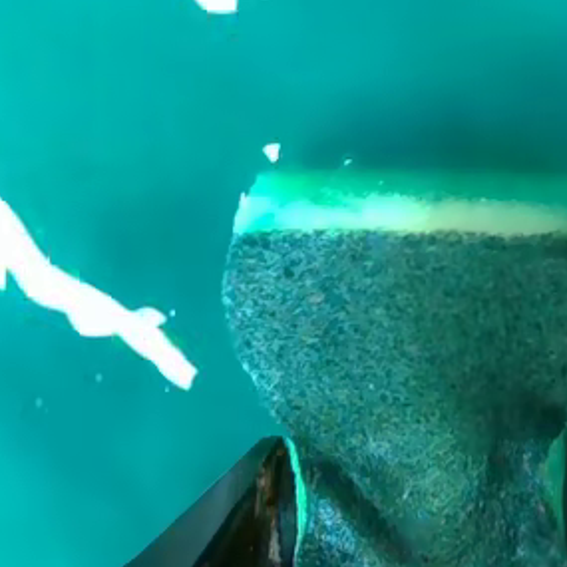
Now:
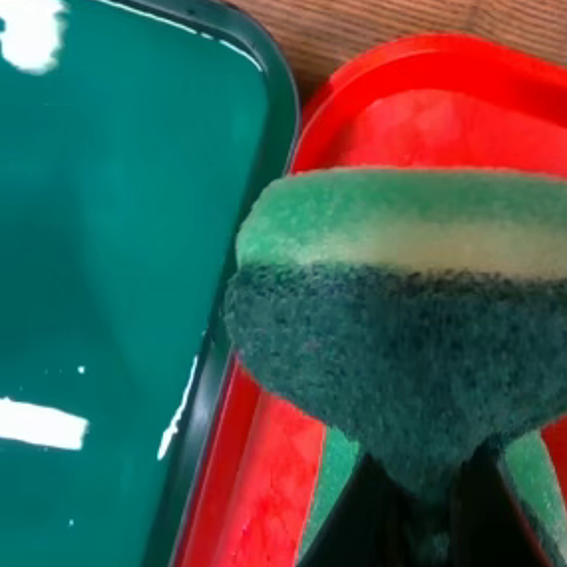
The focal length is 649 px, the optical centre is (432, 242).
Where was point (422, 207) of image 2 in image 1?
moved
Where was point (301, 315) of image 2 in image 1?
moved
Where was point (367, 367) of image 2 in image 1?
moved
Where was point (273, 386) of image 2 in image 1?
on the gripper
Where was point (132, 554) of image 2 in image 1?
out of view
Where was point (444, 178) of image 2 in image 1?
moved
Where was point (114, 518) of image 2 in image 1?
out of view
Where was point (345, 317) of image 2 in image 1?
moved
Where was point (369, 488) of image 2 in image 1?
on the gripper
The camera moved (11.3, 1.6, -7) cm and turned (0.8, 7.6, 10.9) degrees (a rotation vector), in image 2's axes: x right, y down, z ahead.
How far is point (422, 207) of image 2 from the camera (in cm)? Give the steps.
Match in image 1: it moved, so can't triangulate
Estimated depth ≈ 8.0 cm
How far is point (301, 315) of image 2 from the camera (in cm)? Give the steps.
Match in image 1: it moved, so can't triangulate
Estimated depth ≈ 7.6 cm
